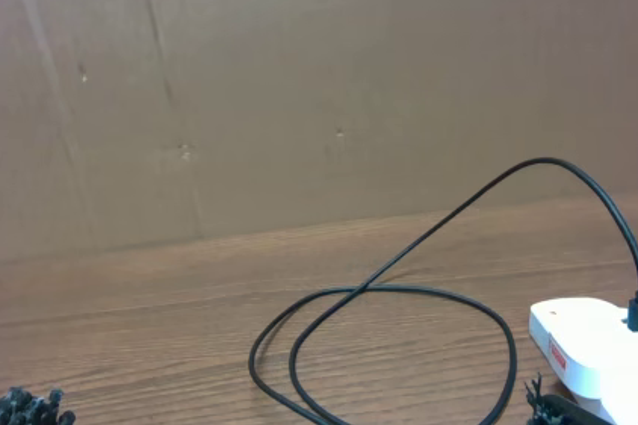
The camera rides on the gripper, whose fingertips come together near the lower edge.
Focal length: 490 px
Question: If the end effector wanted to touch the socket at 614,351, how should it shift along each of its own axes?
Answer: Right: 184 millimetres, down: 105 millimetres, forward: 158 millimetres.

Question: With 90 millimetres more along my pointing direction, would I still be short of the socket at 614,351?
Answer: Yes.

